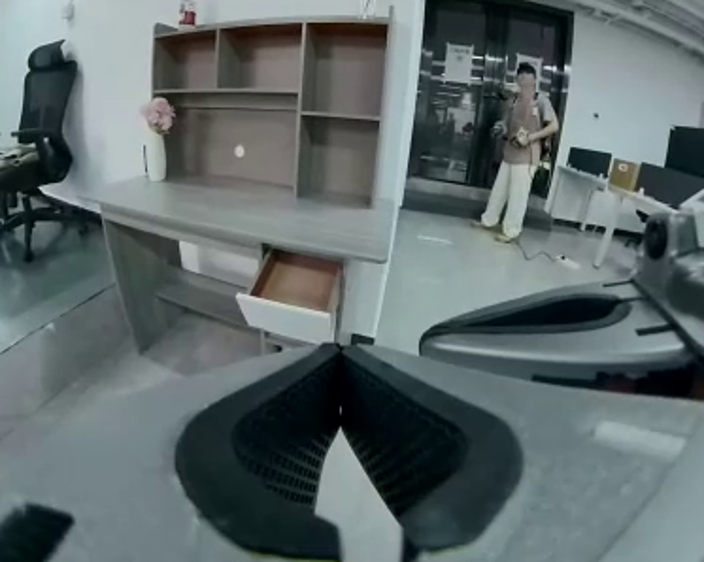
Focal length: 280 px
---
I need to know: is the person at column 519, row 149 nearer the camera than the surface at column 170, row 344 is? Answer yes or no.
No.
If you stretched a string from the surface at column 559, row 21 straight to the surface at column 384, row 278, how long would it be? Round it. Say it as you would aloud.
Three hundred eighty-five centimetres.
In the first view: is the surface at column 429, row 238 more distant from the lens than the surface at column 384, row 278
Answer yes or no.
Yes.
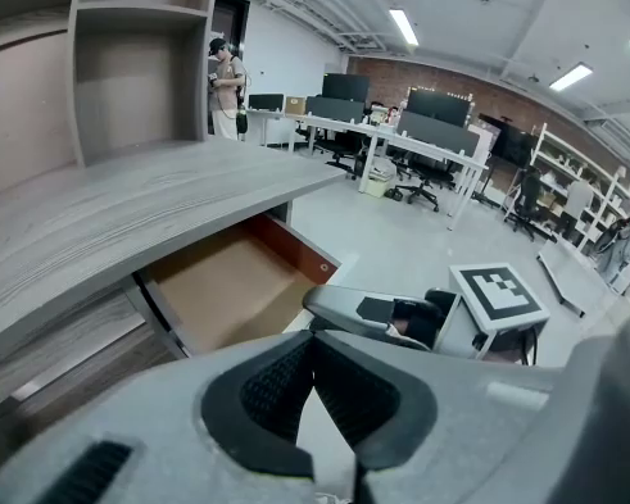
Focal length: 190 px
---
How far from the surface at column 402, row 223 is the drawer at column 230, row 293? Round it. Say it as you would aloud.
Two hundred two centimetres.
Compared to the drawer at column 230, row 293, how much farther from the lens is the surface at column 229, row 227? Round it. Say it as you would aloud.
Five centimetres.
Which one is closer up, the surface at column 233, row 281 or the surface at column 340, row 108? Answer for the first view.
The surface at column 340, row 108.
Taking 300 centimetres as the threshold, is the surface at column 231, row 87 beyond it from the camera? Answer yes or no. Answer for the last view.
No.
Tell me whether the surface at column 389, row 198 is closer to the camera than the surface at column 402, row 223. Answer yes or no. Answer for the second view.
No.
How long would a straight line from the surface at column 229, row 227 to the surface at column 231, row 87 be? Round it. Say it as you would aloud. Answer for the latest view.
Two hundred forty-nine centimetres.
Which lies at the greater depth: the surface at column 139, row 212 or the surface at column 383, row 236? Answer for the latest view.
The surface at column 383, row 236.
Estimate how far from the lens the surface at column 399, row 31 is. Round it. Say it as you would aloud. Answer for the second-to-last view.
Sixty-five centimetres.
